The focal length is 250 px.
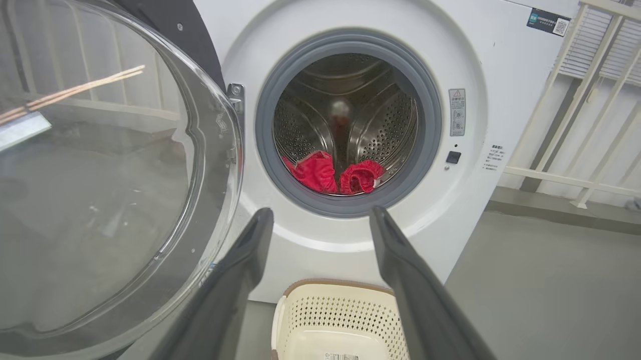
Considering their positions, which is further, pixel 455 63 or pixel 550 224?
pixel 550 224

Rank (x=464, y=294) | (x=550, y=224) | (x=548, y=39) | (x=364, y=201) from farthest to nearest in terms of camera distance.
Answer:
(x=550, y=224), (x=464, y=294), (x=364, y=201), (x=548, y=39)

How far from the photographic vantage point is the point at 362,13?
34.7 centimetres

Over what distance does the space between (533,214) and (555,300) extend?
26.55 inches

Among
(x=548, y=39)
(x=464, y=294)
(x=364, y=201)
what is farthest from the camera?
(x=464, y=294)

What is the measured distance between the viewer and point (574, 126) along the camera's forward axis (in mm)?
1200

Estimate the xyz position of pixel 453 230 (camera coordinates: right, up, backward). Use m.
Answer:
(0.262, -0.075, -0.483)

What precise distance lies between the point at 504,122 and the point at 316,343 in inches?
22.21

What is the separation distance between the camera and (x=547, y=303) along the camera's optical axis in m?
0.80

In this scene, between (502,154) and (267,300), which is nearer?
(502,154)

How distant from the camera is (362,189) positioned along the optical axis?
55.1 cm

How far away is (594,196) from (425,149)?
5.333ft

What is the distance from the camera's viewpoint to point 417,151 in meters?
0.45

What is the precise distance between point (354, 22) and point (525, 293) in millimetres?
1006

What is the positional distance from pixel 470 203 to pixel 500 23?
0.945 feet

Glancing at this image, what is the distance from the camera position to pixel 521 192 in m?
1.40

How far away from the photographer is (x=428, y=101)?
15.64 inches

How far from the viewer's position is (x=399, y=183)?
0.47 meters

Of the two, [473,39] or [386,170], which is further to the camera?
[386,170]

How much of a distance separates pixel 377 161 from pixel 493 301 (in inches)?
25.19

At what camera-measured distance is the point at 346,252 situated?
53.7cm

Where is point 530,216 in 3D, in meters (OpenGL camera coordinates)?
(1.165, -0.136, -1.336)

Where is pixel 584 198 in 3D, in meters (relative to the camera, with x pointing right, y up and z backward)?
(1.460, -0.035, -1.304)
